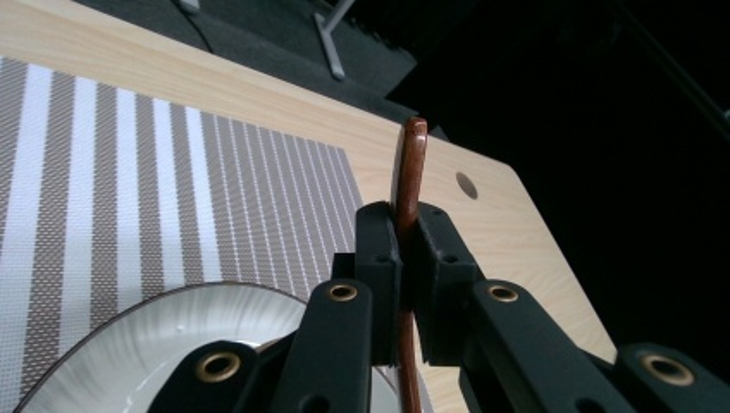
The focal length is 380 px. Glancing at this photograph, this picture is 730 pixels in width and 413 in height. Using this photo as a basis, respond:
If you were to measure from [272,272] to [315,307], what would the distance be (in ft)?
0.67

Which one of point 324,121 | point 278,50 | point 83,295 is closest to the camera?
point 83,295

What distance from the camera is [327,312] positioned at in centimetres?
6.5

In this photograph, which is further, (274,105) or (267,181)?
(274,105)

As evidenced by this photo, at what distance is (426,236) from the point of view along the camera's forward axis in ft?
0.29

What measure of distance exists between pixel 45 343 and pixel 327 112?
0.32 metres

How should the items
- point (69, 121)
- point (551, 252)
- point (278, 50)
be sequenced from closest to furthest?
point (69, 121)
point (551, 252)
point (278, 50)

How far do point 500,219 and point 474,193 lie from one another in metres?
0.06

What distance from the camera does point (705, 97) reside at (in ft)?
3.68

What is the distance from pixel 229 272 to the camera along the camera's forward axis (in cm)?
24.0

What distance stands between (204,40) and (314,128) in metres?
1.25

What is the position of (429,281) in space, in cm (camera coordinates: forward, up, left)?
(8.0, -1.6, -1.4)

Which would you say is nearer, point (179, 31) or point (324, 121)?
point (324, 121)

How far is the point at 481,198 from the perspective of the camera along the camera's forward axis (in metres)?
0.57

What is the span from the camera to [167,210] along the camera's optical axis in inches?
9.21

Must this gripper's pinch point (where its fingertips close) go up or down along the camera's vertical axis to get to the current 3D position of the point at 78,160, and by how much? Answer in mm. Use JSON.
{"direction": "up", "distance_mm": 34}

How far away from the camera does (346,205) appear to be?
353mm

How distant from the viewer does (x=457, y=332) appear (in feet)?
0.26

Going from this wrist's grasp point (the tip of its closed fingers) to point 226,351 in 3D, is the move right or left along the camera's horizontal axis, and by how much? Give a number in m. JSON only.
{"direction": "left", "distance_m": 0.031}

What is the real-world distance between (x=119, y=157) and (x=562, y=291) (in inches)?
24.03

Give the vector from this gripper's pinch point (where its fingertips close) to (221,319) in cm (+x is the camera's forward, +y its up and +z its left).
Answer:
(9.1, -5.4, 8.8)

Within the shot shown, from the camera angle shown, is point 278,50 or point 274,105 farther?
point 278,50

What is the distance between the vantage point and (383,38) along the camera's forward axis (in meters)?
2.54

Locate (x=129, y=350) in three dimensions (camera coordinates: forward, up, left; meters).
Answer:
(0.169, -0.065, 0.107)

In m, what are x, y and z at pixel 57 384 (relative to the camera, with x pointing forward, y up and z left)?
(0.140, -0.067, 0.116)

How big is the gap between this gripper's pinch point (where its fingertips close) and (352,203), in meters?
0.25

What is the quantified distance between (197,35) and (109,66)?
1.30 meters
